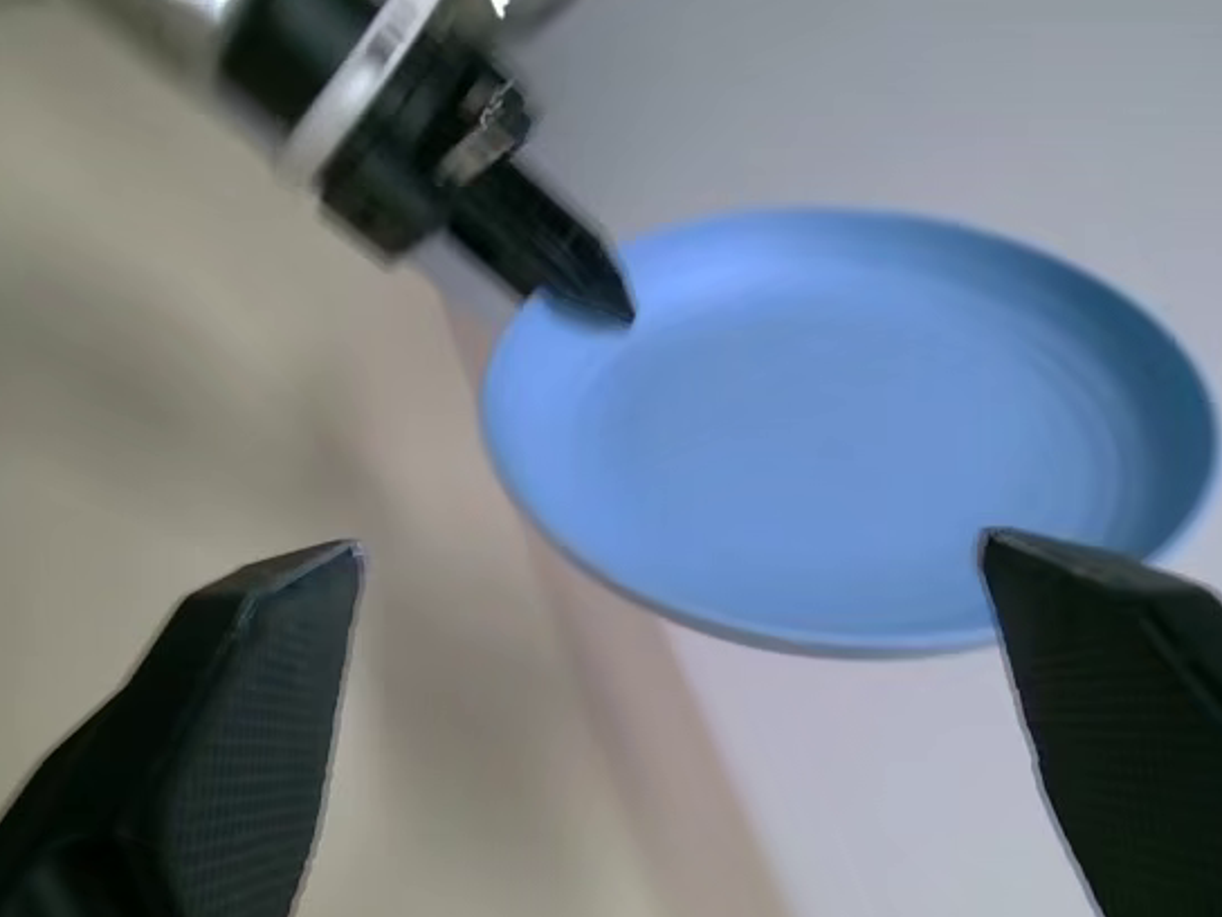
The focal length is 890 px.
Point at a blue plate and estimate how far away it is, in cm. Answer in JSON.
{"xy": [870, 421], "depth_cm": 24.7}
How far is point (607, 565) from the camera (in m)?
0.212
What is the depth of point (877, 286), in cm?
28.7
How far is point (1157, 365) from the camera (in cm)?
23.6
